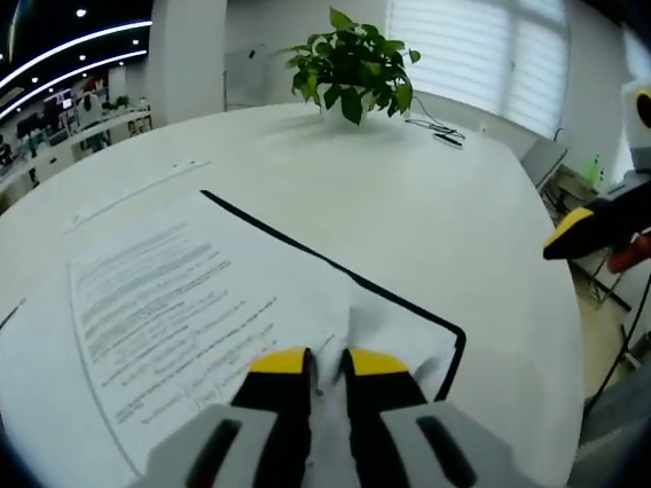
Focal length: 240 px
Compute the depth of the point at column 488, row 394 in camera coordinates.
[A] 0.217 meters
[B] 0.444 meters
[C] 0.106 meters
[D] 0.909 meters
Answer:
C
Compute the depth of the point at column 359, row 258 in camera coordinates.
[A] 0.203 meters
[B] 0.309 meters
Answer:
A
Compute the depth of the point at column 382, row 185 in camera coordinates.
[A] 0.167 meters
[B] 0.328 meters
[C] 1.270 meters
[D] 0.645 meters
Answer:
B
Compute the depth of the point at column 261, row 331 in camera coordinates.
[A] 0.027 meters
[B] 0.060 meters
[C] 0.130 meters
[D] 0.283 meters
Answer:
C
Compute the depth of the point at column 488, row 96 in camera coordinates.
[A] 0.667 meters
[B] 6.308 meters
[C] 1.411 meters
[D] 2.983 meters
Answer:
C
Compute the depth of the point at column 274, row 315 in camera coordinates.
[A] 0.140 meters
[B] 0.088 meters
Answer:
A
